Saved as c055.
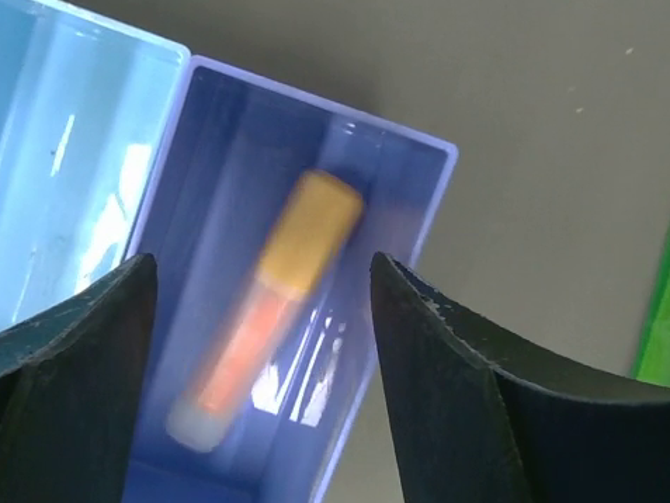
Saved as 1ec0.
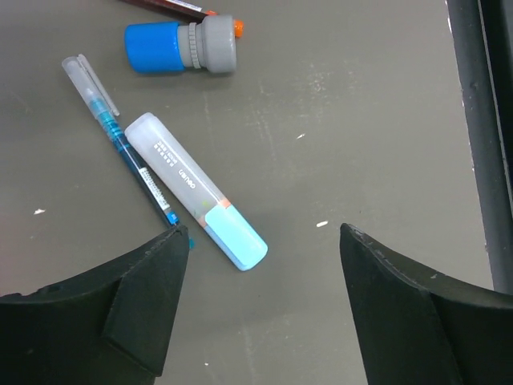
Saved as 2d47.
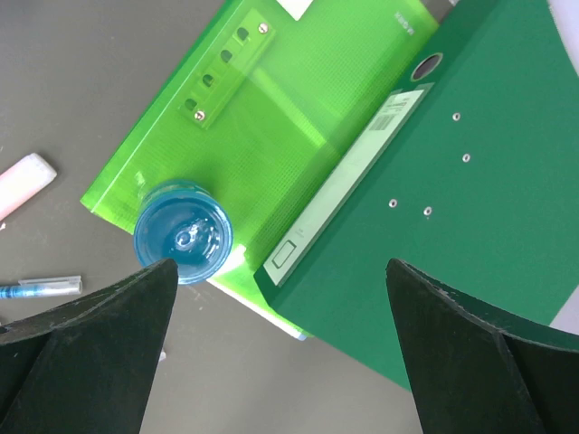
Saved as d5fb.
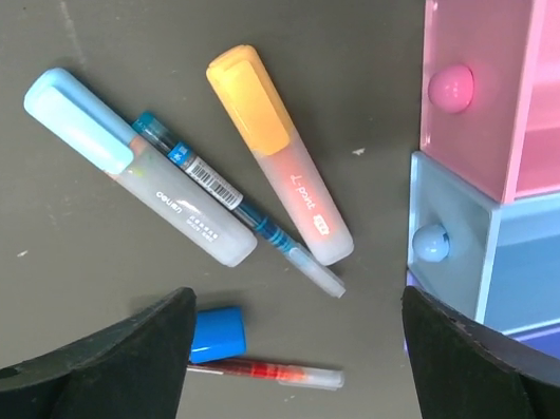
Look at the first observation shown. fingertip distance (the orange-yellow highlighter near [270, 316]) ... 65 mm
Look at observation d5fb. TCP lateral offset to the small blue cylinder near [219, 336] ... 44 mm to the left
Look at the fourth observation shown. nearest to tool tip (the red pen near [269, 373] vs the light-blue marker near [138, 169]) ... The light-blue marker
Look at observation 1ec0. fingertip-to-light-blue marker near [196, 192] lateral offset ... 41 mm to the left
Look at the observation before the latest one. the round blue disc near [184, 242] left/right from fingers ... 66 mm to the left
